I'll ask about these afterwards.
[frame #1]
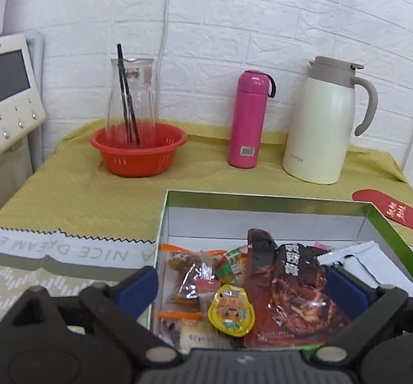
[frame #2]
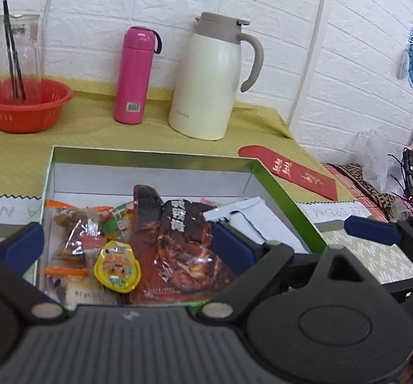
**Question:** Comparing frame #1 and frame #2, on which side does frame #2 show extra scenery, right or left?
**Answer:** right

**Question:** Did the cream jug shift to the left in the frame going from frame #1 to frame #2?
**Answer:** yes

